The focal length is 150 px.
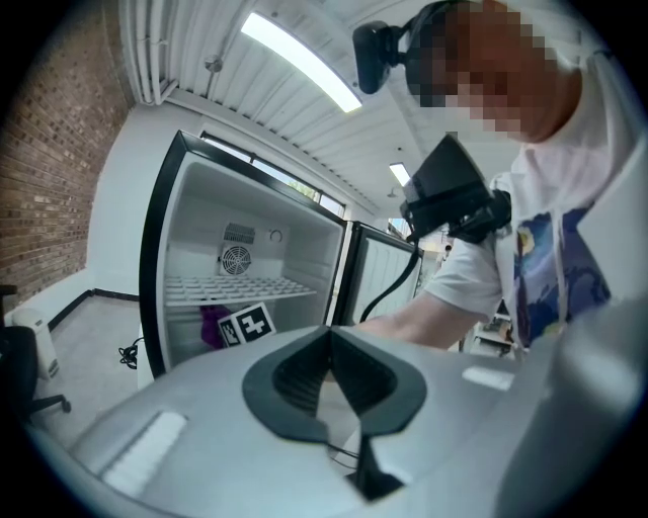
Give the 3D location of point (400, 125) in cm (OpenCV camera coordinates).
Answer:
(81.3, -145.1, 127.8)

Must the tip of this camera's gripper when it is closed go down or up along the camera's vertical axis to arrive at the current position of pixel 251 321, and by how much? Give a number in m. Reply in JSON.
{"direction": "down", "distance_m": 0.066}

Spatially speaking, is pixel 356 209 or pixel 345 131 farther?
pixel 356 209

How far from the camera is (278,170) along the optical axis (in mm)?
2734

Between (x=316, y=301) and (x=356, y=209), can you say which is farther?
(x=356, y=209)

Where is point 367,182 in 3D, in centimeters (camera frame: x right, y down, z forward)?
(92.3, -171.0, 324.4)

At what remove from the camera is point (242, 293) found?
0.277m

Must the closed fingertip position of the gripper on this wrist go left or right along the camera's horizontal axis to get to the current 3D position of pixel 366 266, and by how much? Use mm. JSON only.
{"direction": "right", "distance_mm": 96}

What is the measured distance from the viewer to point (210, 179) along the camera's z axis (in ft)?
0.542

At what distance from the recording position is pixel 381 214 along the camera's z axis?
14.194ft

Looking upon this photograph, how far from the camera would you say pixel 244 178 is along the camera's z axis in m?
0.180

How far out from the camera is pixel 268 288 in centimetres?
34.7

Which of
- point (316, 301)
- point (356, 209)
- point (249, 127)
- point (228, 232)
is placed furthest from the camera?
point (356, 209)

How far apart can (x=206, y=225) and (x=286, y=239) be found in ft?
0.782

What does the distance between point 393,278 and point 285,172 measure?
3.157 meters

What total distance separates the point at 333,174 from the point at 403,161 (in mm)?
1560

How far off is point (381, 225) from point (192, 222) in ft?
15.250

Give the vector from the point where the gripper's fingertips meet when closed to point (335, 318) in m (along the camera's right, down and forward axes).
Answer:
(0.014, 0.107, 0.267)

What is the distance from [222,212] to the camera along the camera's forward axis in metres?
0.319

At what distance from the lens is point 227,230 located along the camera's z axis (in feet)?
1.113

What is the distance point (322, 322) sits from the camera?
1.301ft

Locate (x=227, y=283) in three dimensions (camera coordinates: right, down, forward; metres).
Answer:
(-0.227, 0.062, 0.308)

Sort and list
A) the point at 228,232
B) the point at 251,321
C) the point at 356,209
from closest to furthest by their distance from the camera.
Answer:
the point at 251,321
the point at 228,232
the point at 356,209

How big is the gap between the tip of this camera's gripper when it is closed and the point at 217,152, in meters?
0.230

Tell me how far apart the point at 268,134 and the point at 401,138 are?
6.649 feet

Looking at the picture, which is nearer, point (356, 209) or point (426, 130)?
point (426, 130)

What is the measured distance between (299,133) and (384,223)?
11.001ft
